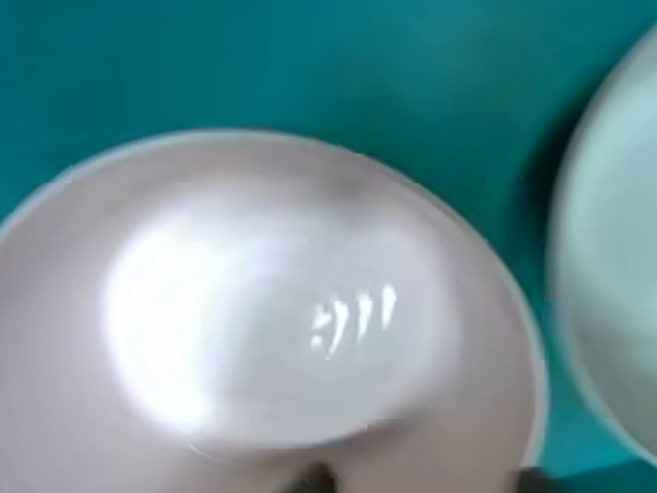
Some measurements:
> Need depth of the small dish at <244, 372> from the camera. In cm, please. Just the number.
16.4
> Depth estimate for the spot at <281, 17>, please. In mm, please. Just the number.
166
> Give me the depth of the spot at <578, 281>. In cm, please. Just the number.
16.0
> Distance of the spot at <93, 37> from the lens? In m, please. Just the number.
0.173
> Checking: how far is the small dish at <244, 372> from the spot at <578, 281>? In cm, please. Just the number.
9.5
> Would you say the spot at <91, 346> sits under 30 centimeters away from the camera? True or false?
True
